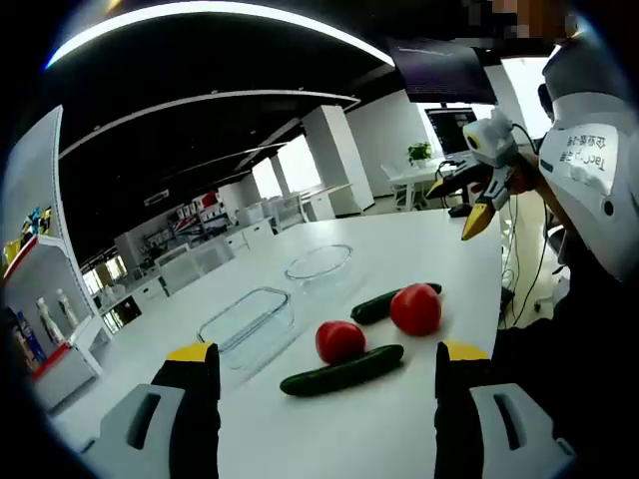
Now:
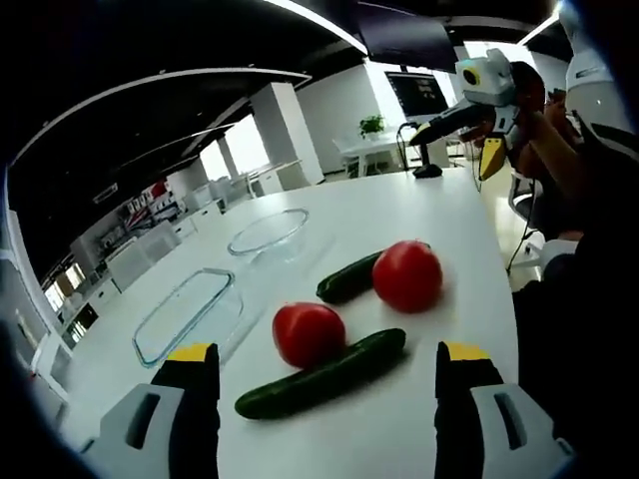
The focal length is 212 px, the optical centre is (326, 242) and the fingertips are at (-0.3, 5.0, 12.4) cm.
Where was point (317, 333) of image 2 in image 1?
[346, 342]
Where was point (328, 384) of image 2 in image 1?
[348, 376]
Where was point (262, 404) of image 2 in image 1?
[300, 385]
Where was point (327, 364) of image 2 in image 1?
[348, 361]
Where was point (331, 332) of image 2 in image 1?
[356, 343]
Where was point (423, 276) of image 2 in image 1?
[426, 312]
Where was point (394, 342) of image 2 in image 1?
[397, 354]
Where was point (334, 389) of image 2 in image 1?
[350, 379]
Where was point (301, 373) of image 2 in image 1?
[330, 366]
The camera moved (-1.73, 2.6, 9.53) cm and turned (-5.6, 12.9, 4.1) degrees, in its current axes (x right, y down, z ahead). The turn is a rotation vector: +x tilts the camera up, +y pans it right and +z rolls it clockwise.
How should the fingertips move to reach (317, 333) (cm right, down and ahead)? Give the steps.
Same point in image 1: (346, 342)
Lens distortion: too large to triangulate
Estimated depth: about 17.0 cm
Right of the camera: about -0.9 cm
Down from the camera: about 7.8 cm
Offset = (right, down, depth) - fingertips = (-0.9, 7.8, 17.0) - (-0.3, 5.0, 12.4) = (-0.6, 2.8, 4.6) cm
If I closed now, would that point be between the fingertips? no
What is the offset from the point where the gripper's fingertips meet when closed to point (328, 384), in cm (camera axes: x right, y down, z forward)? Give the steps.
Same point in image 1: (348, 376)
Lens distortion: too large to triangulate
Estimated depth: about 14.3 cm
Right of the camera: about 0.2 cm
Down from the camera: about 11.5 cm
Offset = (right, down, depth) - fingertips = (0.2, 11.5, 14.3) - (-0.3, 5.0, 12.4) = (0.5, 6.5, 1.9) cm
If I closed now, would that point be between the fingertips? no
